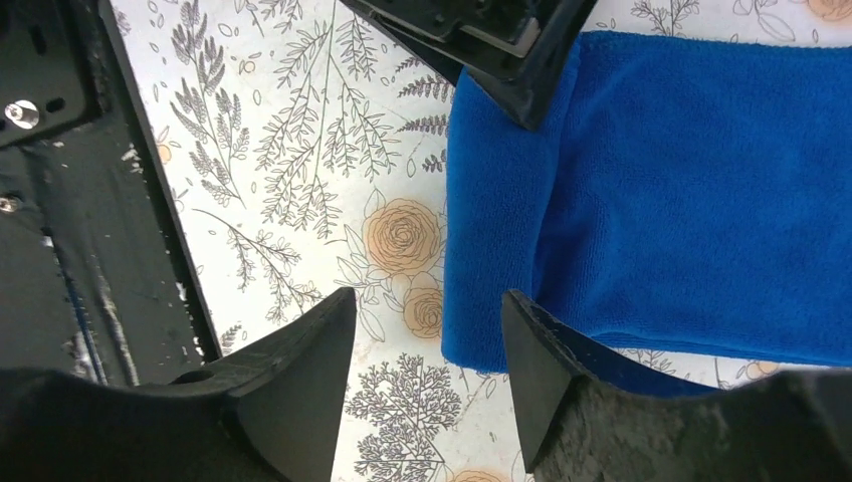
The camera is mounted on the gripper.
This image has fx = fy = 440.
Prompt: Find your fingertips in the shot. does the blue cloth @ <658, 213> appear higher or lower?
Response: higher

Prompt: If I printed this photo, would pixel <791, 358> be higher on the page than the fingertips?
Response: no

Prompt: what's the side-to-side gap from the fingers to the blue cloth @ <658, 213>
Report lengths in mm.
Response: 106 millimetres right

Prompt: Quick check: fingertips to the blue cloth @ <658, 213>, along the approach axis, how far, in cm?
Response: 5.8 centimetres

